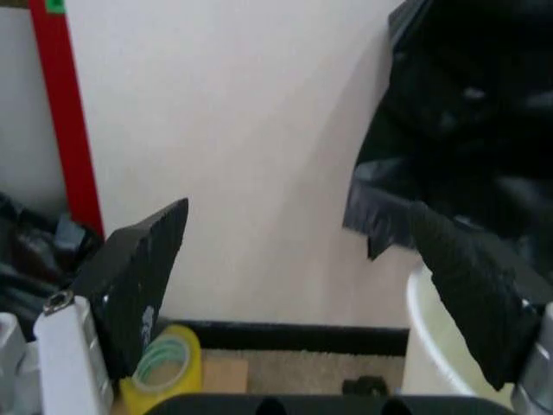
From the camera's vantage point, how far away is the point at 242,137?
18.58 inches

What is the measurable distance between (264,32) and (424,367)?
387 mm

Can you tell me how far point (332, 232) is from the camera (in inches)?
20.49

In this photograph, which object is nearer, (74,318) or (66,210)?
(74,318)

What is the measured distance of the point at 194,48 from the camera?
1.419ft

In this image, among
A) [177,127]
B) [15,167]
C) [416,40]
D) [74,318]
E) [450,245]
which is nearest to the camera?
[74,318]

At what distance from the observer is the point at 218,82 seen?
44.7cm

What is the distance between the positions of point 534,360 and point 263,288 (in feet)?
1.657

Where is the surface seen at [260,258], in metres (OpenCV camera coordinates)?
(-0.033, 0.067, 0.538)

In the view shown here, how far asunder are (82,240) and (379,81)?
64.1 cm

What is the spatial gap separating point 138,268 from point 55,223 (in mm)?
686

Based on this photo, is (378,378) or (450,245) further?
(378,378)

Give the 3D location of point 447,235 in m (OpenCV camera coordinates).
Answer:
(0.059, 0.006, 0.097)

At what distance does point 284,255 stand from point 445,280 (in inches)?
17.40

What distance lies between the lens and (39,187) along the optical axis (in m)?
0.712

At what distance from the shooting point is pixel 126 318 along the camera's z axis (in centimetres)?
8.0

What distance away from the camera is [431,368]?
0.813 feet

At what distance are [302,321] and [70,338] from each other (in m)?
0.548

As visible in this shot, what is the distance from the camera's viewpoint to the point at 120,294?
0.252ft

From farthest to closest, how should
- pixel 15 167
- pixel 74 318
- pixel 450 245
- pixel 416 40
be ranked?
pixel 15 167, pixel 416 40, pixel 450 245, pixel 74 318

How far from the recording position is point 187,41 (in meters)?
0.430

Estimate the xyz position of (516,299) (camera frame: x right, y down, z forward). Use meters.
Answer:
(0.061, 0.017, 0.072)

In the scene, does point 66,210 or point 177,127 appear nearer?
point 177,127
